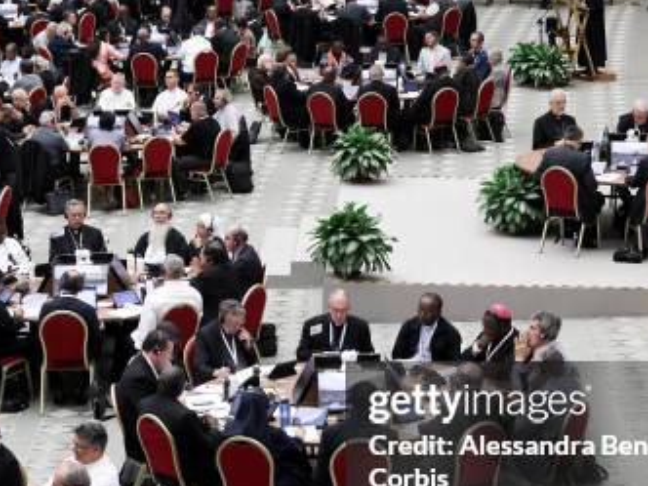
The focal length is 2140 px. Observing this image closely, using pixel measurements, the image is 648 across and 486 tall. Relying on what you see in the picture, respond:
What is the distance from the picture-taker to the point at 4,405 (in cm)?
1642

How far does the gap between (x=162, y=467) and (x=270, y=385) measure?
3.89 feet

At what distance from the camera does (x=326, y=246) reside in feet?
61.5

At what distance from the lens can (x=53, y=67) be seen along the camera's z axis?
27207mm

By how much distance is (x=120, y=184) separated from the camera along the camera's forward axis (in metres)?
22.6

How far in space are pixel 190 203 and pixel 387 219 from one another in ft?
9.52

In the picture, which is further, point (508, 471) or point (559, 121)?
point (559, 121)

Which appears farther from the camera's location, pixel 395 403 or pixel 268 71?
pixel 268 71

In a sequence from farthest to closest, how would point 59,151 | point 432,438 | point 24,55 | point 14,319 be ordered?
point 24,55
point 59,151
point 14,319
point 432,438

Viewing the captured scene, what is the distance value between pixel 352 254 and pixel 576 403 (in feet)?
14.9

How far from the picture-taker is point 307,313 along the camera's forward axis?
18859mm

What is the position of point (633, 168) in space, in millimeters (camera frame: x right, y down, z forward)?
(2890, -691, 20144)

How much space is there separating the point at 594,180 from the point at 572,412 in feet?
18.8

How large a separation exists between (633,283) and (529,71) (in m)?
10.7

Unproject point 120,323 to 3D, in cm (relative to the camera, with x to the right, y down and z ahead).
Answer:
(-159, 62, 1659)

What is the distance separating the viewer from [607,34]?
34.4 metres

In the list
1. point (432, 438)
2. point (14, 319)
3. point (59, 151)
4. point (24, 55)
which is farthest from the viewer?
point (24, 55)

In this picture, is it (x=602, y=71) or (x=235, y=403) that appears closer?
(x=235, y=403)

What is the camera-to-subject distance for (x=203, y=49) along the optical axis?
27.8 metres

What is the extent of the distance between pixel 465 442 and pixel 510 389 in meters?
0.94

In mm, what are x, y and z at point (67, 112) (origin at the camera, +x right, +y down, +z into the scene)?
(-2823, -1440, 23470)

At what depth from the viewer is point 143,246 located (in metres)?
18.0

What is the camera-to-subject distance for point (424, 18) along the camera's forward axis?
1242 inches
